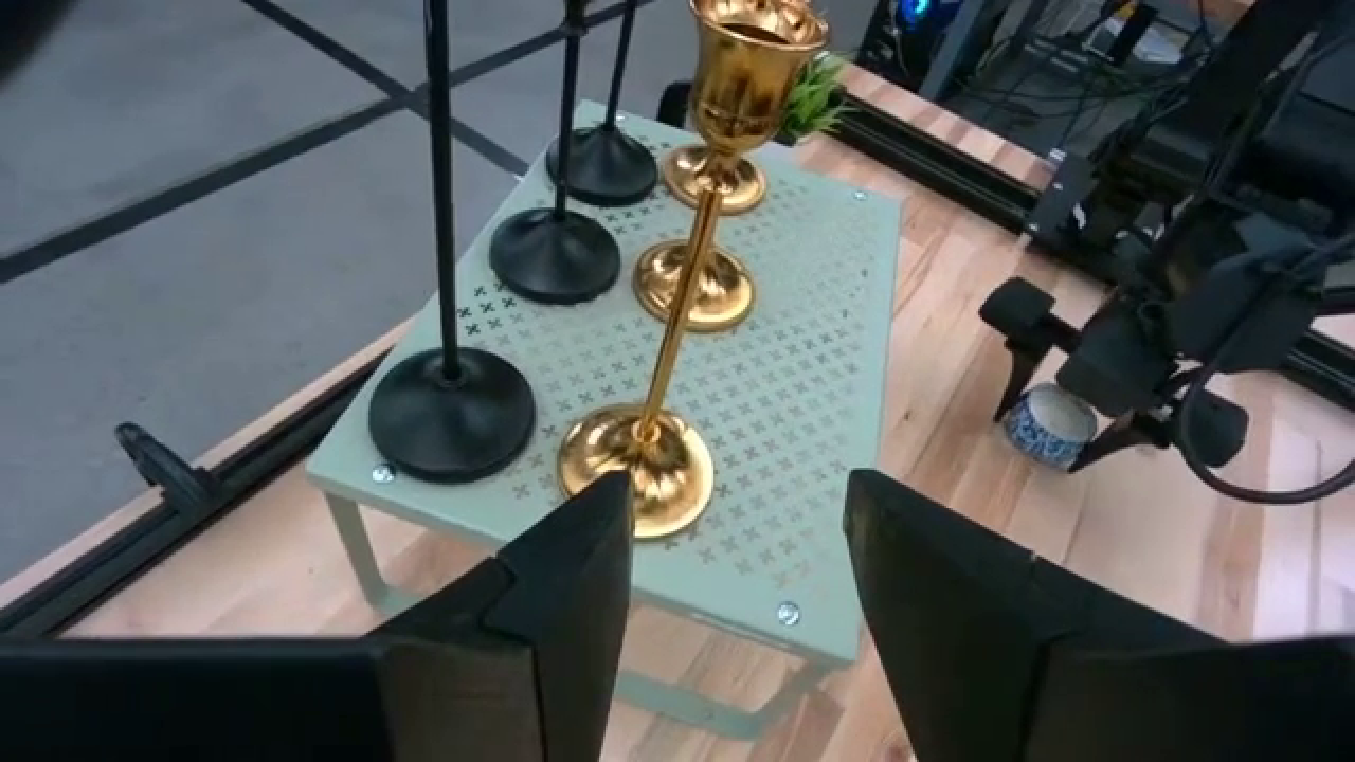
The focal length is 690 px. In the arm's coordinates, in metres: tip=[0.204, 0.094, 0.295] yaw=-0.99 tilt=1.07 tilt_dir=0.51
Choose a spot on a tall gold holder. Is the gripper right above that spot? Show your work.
Tall gold holder: at (642, 445)
Spot straight below the gripper: (650, 754)
Offset right in the image: about -0.009 m
Offset up in the image: about 0.112 m
Image right, in the arm's axes = (cos(yaw), sin(yaw)) = (cos(-0.99), sin(-0.99)) = (0.549, -0.836)
Image up, in the arm's axes = (-sin(yaw), cos(yaw)) = (0.836, 0.549)
Move = offset right * image right + offset up * image up = -0.009 * (0.549, -0.836) + 0.112 * (0.836, 0.549) = (0.089, 0.069) m
New position = tip + move = (0.204, 0.094) + (0.089, 0.069) = (0.293, 0.163) m
Length of the move = sqrt(0.089^2 + 0.069^2) = 0.113 m
Lined up (within 0.02 m)? 0.113 >= 0.02, so no
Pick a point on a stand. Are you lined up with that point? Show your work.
Stand: at (454, 405)
Spot straight below the gripper: (650, 754)
Offset right in the image: about -0.087 m
Offset up in the image: about 0.118 m
Image right, in the arm's axes = (cos(yaw), sin(yaw)) = (cos(-0.99), sin(-0.99)) = (0.549, -0.836)
Image up, in the arm's axes = (-sin(yaw), cos(yaw)) = (0.836, 0.549)
Move = offset right * image right + offset up * image up = -0.087 * (0.549, -0.836) + 0.118 * (0.836, 0.549) = (0.051, 0.138) m
New position = tip + move = (0.204, 0.094) + (0.051, 0.138) = (0.255, 0.232) m
Length of the move = sqrt(0.051^2 + 0.138^2) = 0.147 m
Lined up (within 0.02 m)? 0.147 >= 0.02, so no
